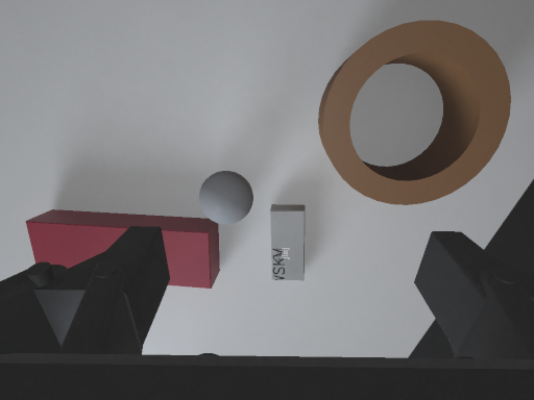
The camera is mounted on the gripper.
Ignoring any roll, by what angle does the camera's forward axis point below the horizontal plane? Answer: approximately 71 deg
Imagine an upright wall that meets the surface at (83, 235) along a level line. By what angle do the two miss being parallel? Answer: approximately 90 deg
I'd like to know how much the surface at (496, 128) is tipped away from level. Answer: approximately 0 deg
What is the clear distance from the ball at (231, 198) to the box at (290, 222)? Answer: approximately 1.5cm
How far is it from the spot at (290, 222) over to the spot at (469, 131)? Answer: approximately 13.7cm
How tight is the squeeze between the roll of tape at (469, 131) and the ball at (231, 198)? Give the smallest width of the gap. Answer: approximately 6.3cm
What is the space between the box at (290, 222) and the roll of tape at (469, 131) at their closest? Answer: approximately 4.1cm
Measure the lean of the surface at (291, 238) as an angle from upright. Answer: approximately 90 deg
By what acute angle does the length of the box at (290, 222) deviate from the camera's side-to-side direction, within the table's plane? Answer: approximately 89 deg
